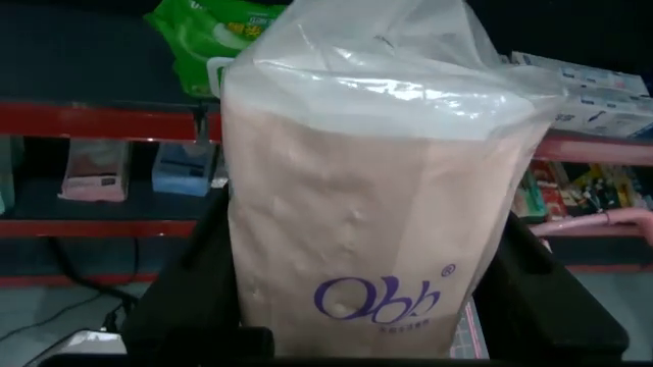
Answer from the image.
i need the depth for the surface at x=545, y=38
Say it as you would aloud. twenty-four inches
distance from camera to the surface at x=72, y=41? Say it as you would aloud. sixteen inches
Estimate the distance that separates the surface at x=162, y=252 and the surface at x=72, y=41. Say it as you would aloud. thirty-one inches
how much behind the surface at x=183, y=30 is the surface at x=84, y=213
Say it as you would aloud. sixteen inches
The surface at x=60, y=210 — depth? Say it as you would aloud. twenty-eight inches
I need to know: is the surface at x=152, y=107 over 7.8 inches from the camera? yes
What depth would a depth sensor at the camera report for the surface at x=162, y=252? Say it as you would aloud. forty-two inches
